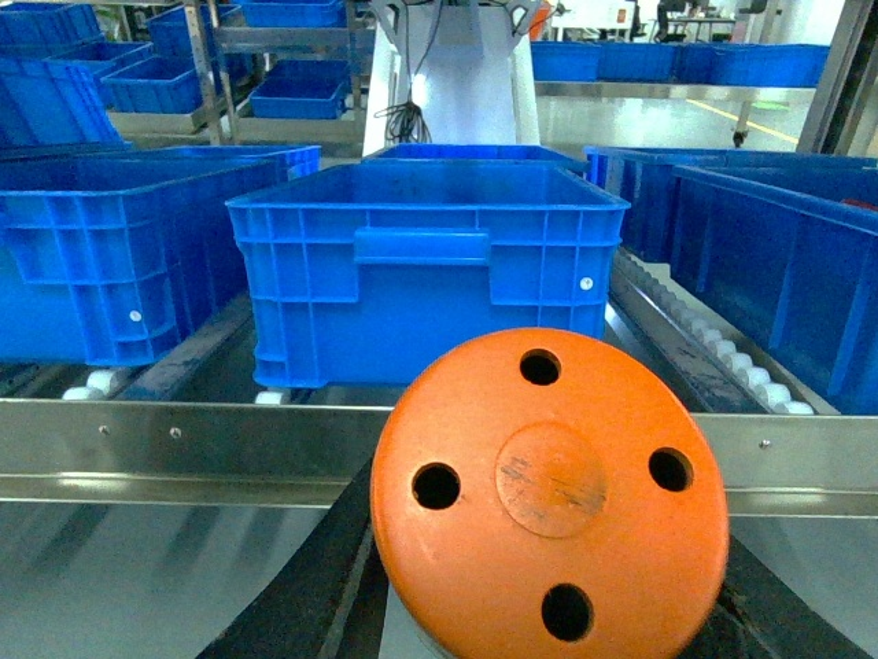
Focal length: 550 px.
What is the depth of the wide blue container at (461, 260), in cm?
44.0
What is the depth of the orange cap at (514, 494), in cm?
6.7
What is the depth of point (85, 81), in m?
1.109
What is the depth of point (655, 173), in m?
0.844
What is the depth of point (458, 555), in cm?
6.4
